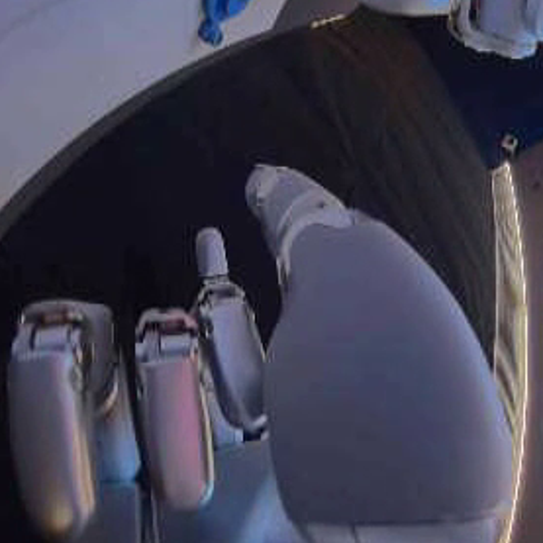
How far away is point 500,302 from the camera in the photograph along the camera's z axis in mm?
1378

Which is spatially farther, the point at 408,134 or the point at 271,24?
the point at 408,134

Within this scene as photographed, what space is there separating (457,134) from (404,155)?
1.110 meters

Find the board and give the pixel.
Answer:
[57,32]

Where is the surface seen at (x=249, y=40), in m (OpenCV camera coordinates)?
(-0.033, -0.260, 0.319)

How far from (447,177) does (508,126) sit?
160.5 centimetres

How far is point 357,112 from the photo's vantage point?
102.5 cm

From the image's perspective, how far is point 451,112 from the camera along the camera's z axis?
1.774 meters

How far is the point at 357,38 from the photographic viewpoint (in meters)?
1.254

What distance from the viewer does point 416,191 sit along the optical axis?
1116 mm

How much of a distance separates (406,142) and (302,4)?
1074 millimetres

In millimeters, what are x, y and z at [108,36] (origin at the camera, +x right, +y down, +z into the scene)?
(-114, -132, 138)

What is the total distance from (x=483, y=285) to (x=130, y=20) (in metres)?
1.836

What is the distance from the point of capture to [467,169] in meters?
1.606

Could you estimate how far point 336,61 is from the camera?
105.1 cm

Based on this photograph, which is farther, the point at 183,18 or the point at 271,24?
the point at 271,24

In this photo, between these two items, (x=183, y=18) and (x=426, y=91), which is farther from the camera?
(x=426, y=91)

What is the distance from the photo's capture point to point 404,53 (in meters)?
1.587
